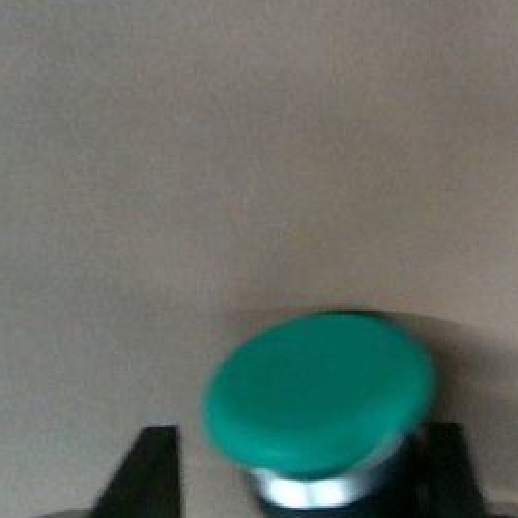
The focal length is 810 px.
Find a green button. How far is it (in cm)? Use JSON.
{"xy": [320, 388], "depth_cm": 13.2}
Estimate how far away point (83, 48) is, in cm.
14.1
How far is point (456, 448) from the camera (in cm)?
14.6
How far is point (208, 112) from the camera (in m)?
0.142
